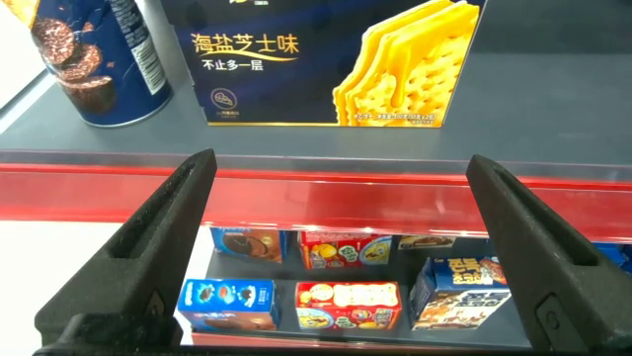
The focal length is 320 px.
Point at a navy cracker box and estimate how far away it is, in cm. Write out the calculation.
Location: (299, 62)
Endpoints: (187, 63), (462, 63)
Apparent size = 462 - 187 = 275 px
True size ≈ 15.6 cm
Distance = focal length * true size / apparent size = 320 * 15.6 / 275 = 18.2 cm
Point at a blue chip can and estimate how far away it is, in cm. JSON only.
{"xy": [91, 33], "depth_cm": 17.8}
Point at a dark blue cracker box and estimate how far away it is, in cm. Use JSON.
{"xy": [222, 305], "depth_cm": 45.7}
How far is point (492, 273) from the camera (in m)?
0.400
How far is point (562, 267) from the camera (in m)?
0.076
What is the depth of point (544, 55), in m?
0.269
